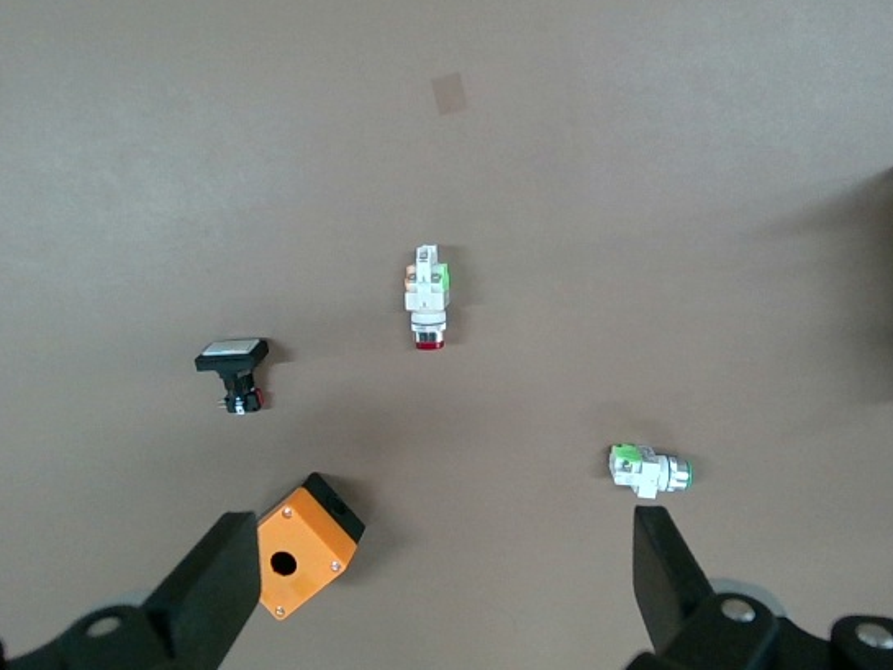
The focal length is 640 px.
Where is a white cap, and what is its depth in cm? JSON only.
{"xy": [233, 371], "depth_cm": 51.6}
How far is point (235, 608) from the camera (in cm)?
13.6
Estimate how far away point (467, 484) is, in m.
0.56
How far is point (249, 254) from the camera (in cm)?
53.5
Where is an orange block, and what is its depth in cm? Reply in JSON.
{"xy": [305, 546], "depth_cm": 50.2}
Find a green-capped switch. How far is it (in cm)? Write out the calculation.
Pixel: (649, 469)
Edges: (610, 471), (692, 471)
Size in pixels = 692 - 610 = 82 px
Real size ≈ 6.8 cm
Depth = focal length · real size / size in pixels = 640 · 6.8 / 82 = 53.1 cm
